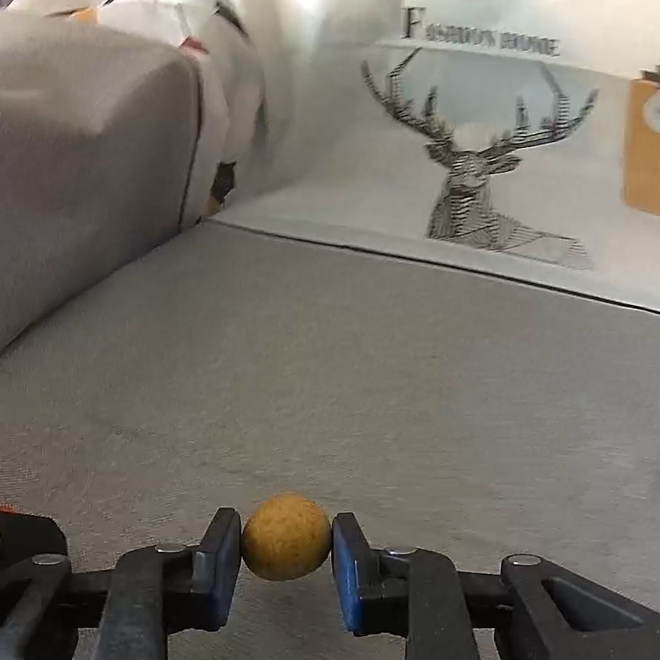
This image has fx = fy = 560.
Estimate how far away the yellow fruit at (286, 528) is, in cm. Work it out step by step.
Real span ≈ 2.1 cm
Edge pixels: (286, 494), (286, 579)
Apparent span = 579 - 494 = 85 px
Depth = focal length · real span / apparent span = 560 · 2.1 / 85 = 13.8 cm
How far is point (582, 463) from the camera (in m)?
0.22
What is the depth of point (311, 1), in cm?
39.2
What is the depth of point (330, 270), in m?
0.35
